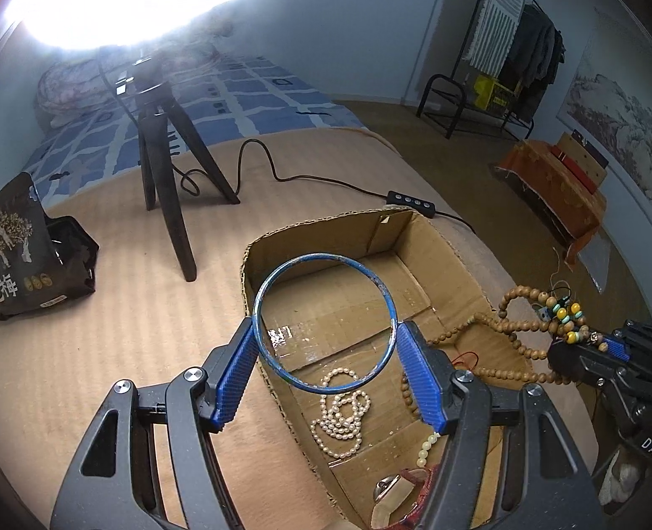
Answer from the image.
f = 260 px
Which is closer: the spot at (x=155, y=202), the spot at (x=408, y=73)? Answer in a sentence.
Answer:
Of the spot at (x=155, y=202) and the spot at (x=408, y=73), nearest the camera position is the spot at (x=155, y=202).
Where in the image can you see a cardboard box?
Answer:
(x=456, y=264)
